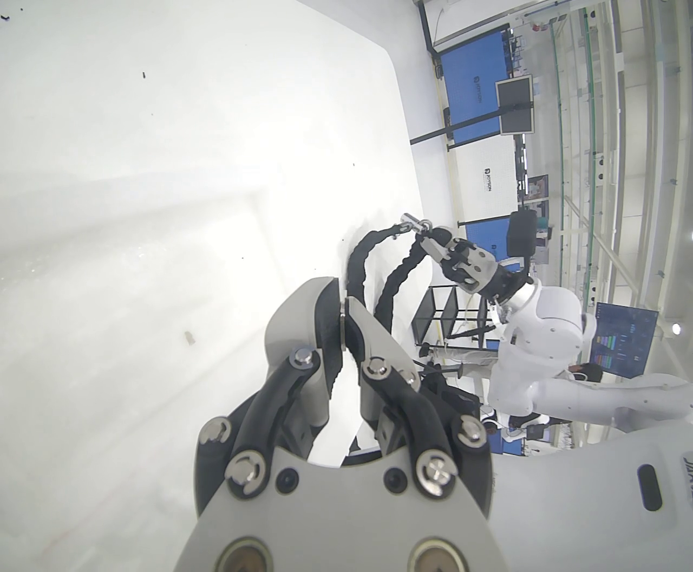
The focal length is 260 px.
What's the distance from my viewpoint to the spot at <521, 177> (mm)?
3601
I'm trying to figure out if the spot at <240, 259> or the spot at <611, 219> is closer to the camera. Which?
spot at <240, 259>
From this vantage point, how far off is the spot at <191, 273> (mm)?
207
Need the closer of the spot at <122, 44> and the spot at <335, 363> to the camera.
spot at <335, 363>
